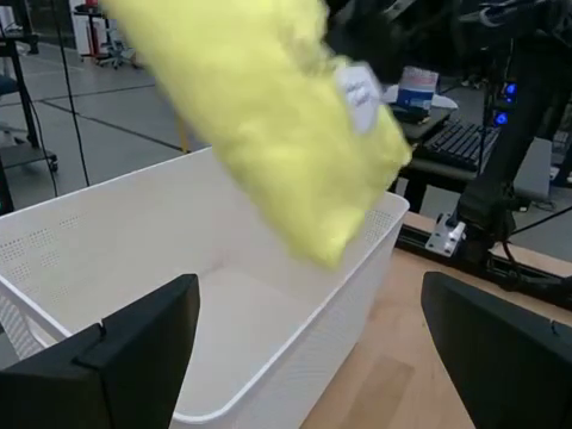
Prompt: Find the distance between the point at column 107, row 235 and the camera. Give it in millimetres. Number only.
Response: 452

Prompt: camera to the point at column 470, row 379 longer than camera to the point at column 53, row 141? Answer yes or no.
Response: No

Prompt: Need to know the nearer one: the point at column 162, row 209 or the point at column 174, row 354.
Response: point at column 174, row 354

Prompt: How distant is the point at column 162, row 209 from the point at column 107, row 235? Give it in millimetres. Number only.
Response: 86

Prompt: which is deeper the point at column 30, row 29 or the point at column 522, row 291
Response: point at column 30, row 29

